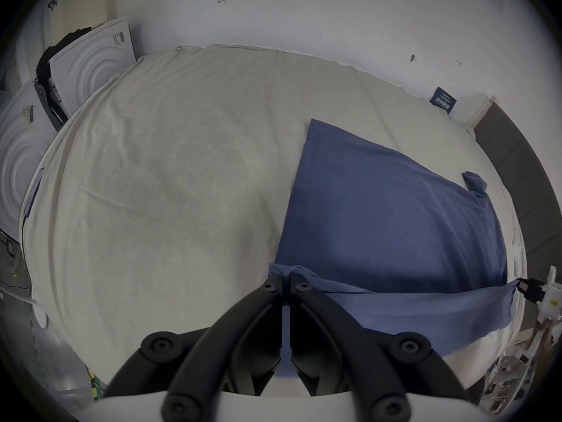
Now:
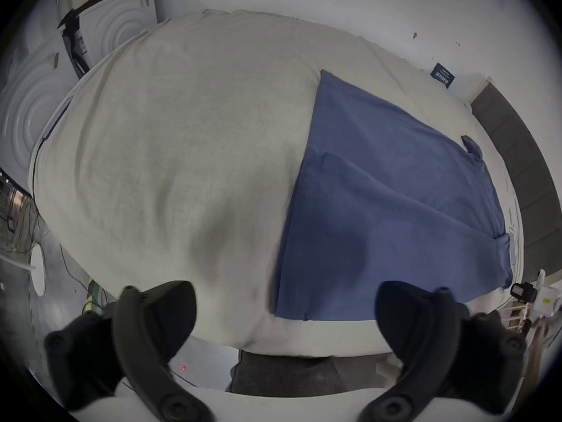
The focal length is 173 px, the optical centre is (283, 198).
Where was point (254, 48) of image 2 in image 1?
[193, 130]
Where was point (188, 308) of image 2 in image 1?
on the gripper
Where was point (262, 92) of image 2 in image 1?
[182, 248]
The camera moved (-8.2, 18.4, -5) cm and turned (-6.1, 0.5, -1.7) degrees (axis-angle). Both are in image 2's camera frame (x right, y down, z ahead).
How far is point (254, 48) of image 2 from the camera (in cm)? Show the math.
In image 1: (193, 130)
Lens distortion: too large to triangulate
Estimated depth ≈ 27.7 cm
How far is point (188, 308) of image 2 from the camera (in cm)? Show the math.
In image 1: it moves with the camera, so can't triangulate
Estimated depth ≈ 6.7 cm
